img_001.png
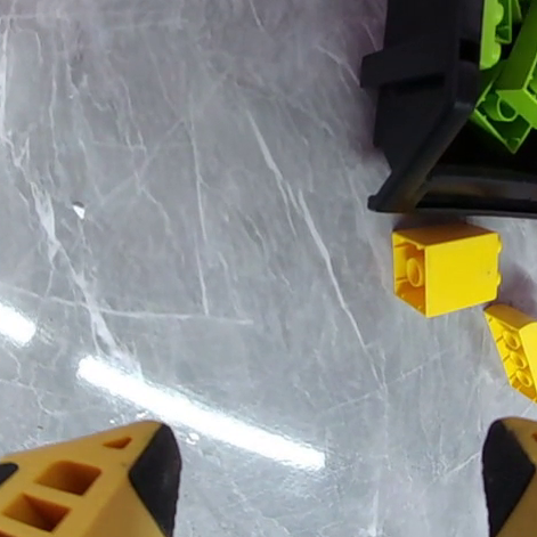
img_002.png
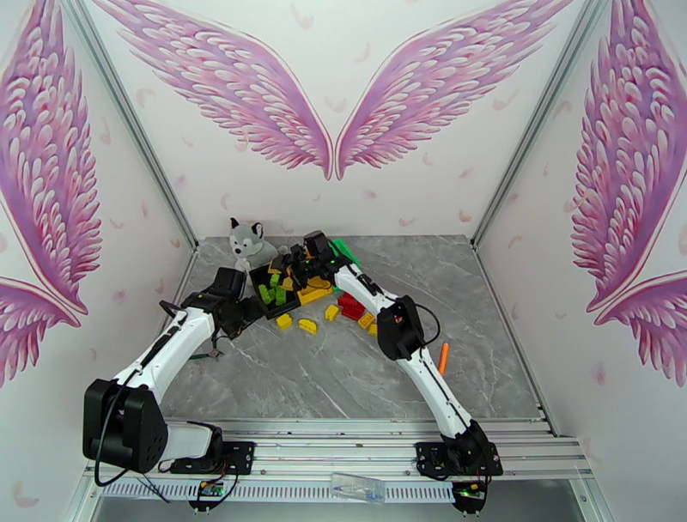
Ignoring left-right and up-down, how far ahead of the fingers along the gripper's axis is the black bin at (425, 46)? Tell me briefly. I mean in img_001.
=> Around 98 millimetres forward.
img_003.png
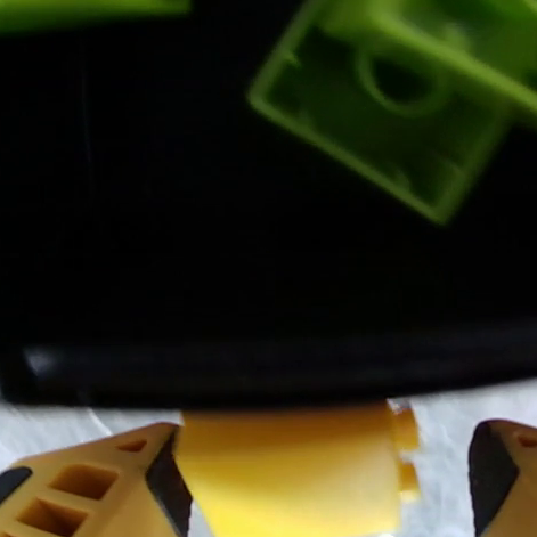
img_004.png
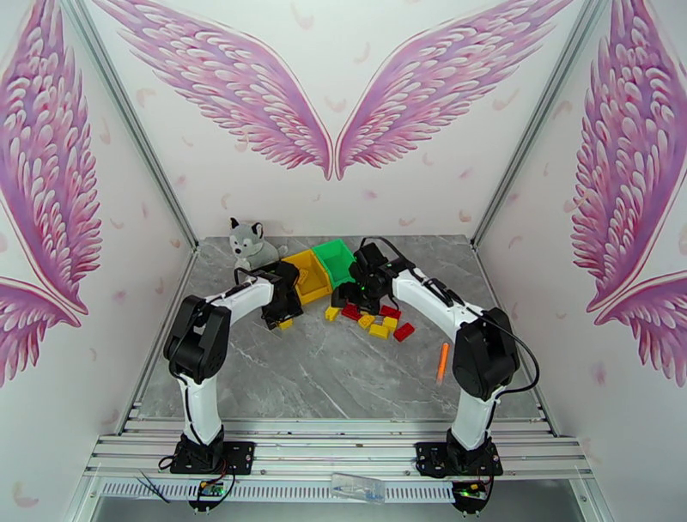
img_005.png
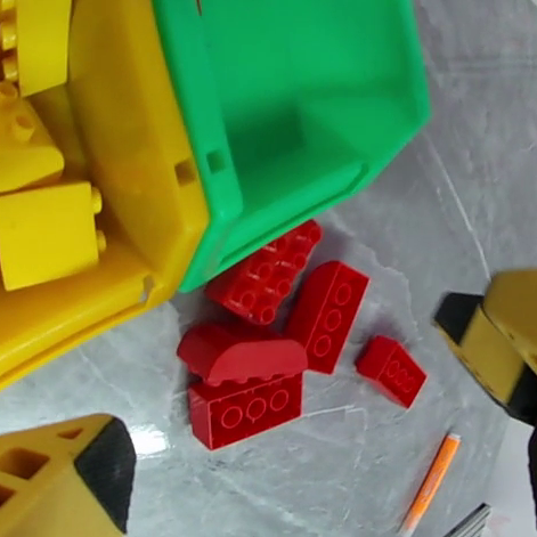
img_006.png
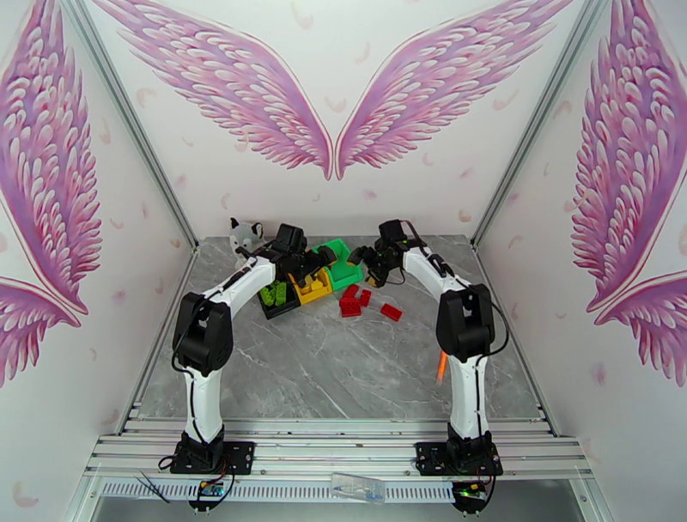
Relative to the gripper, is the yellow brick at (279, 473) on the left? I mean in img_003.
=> Yes
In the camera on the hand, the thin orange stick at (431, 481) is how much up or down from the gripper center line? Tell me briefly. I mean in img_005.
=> 379 millimetres down.
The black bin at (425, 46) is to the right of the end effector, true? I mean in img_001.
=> Yes
